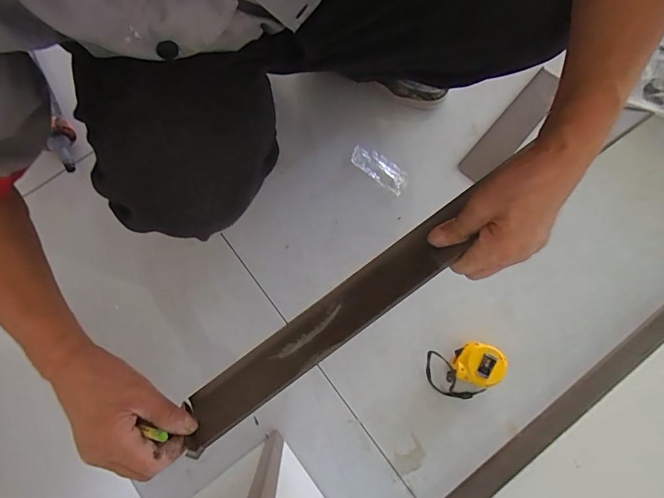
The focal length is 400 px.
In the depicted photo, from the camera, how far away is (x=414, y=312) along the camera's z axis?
635 millimetres

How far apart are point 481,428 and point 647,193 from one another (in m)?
0.493

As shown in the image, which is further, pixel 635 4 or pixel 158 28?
pixel 635 4

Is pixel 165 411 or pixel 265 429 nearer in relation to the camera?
pixel 165 411

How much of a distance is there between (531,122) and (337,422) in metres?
0.597

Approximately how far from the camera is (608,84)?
0.296m

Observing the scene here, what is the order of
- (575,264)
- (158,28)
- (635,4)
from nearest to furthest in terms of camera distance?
(158,28) → (635,4) → (575,264)

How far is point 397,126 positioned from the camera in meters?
0.710

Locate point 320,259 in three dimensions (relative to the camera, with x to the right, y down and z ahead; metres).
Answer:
(-0.022, 0.017, 0.652)

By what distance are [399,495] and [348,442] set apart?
0.098 meters

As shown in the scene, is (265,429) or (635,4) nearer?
(635,4)

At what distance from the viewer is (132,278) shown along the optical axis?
2.023ft

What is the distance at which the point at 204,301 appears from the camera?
602mm

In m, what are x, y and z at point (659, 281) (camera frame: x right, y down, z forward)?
(0.517, 0.052, 0.695)

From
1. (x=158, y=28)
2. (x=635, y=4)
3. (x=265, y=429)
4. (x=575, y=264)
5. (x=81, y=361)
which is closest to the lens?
(x=158, y=28)

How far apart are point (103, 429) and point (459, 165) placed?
632mm

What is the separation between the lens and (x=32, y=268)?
0.330 metres

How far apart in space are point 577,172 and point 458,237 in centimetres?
9.9

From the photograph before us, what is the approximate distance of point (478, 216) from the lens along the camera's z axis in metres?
0.350

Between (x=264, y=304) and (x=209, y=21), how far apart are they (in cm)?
43.7

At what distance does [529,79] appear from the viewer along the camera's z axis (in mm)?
749

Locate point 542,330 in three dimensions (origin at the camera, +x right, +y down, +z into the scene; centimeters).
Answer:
(32.4, 12.8, 65.9)

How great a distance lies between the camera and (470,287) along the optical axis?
64.6 centimetres
